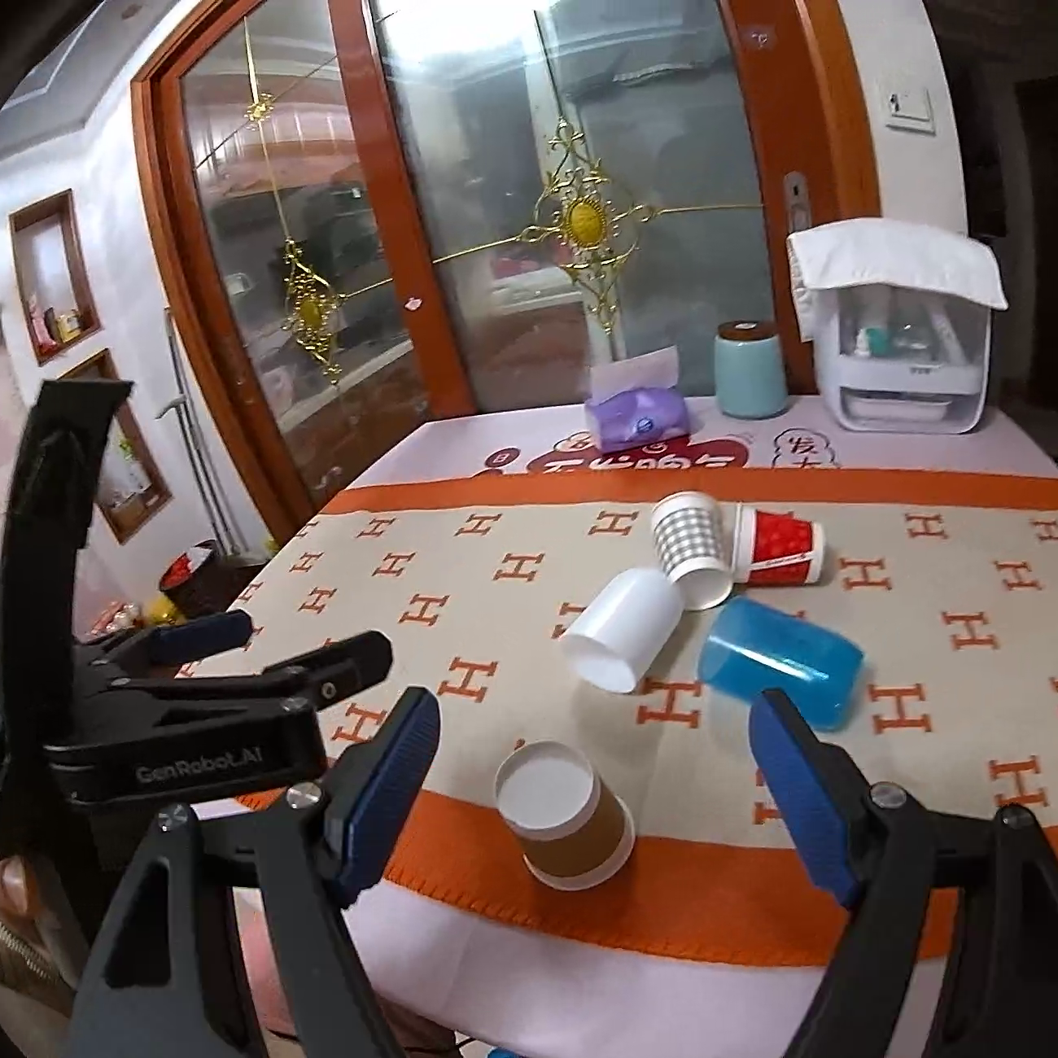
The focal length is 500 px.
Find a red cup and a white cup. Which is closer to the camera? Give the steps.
Red cup: at (776, 548), depth ≈ 39.2 cm
White cup: at (617, 637), depth ≈ 34.6 cm
Compare the depths: 34.6 < 39.2
Closer: white cup
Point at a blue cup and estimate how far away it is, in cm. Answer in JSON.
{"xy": [757, 648], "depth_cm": 31.2}
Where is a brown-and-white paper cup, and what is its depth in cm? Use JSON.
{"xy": [572, 828], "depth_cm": 21.8}
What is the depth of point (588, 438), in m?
0.752
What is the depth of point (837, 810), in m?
0.077
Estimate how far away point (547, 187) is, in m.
0.663
